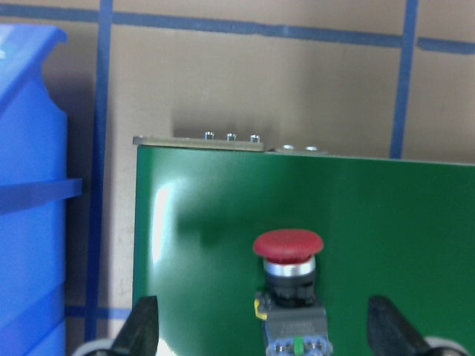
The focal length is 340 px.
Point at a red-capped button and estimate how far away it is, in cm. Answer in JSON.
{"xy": [286, 246], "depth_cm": 21.0}
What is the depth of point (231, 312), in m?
0.219
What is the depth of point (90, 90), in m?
0.274
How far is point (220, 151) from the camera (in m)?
0.210
